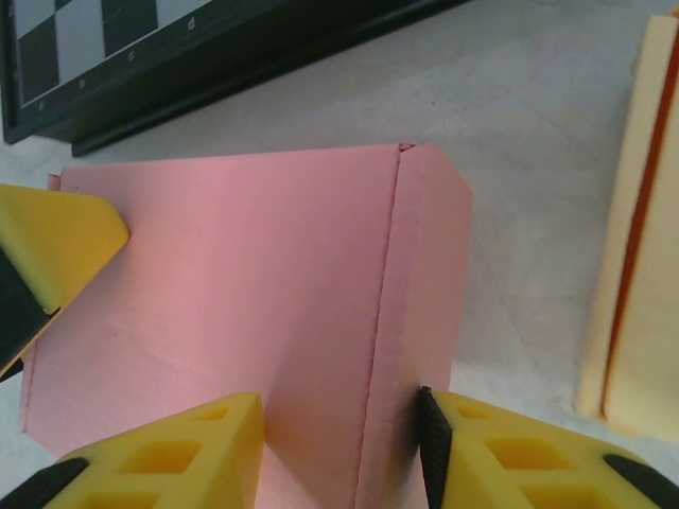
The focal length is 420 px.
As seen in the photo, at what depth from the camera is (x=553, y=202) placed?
0.479 feet

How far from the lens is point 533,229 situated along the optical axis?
5.88 inches

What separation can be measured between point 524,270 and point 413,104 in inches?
3.13

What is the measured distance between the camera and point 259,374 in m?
0.096

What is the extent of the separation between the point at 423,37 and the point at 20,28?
0.235 metres

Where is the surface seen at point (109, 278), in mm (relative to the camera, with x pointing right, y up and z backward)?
(-70, -7, -130)

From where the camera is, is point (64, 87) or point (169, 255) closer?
point (169, 255)

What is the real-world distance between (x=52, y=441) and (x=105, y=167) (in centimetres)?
9.7

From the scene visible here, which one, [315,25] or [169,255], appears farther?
[315,25]

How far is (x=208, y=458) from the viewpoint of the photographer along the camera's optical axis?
0.206 feet

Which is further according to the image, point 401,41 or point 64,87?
point 64,87

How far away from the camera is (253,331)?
0.097m

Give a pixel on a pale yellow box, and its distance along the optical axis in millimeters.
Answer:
[637,244], 100 millimeters

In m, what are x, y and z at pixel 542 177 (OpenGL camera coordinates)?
(0.074, 0.028, -0.148)

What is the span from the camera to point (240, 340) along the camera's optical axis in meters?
0.099

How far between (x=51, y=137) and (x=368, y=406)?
272 millimetres

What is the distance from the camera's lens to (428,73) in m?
0.167

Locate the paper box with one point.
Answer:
(233, 276)

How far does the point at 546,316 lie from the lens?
14.7cm
